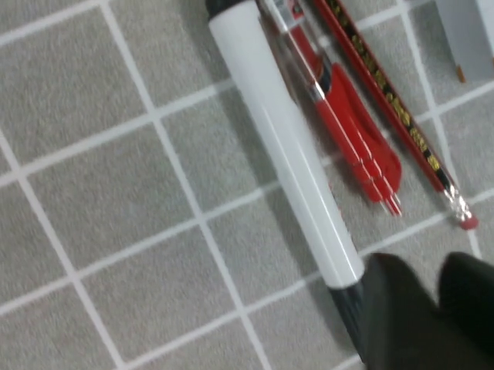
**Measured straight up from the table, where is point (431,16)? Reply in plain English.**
Its height is 0.000 metres.

